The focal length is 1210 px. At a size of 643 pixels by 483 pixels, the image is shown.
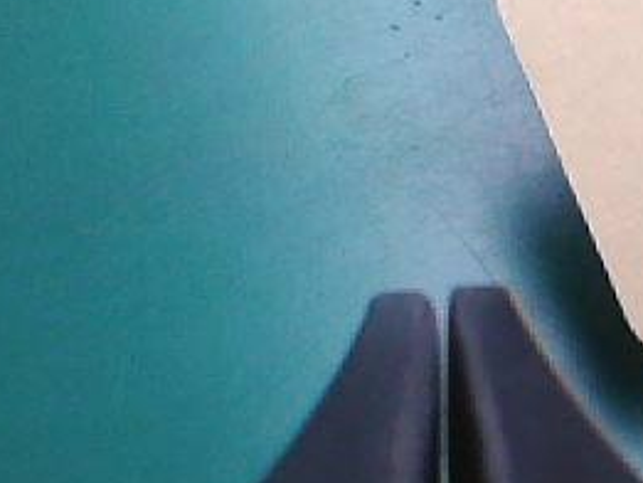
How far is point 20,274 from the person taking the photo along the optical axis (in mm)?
407

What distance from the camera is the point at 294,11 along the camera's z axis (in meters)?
0.43

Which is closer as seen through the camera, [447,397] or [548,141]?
[447,397]

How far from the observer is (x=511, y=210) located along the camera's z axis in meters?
0.39

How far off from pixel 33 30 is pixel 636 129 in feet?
0.73

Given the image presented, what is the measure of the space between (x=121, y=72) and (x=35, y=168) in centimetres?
4.3

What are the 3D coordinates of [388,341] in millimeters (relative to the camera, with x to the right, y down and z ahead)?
(6, 8, 105)

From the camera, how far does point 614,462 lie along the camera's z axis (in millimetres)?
87

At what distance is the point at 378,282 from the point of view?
391mm

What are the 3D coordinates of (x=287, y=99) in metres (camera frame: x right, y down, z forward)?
(-0.012, -0.048, 0.418)

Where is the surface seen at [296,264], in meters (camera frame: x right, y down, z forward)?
(-0.008, 0.007, 0.397)

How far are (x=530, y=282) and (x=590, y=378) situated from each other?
34 mm

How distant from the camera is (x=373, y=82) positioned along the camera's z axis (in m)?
0.42

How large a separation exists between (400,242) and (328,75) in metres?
0.07

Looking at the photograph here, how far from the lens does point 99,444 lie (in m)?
0.39

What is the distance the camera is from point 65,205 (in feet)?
1.36

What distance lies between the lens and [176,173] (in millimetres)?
413

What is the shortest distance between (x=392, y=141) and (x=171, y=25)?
0.305 feet

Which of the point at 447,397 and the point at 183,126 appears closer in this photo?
the point at 447,397

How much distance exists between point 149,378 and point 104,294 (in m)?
0.03
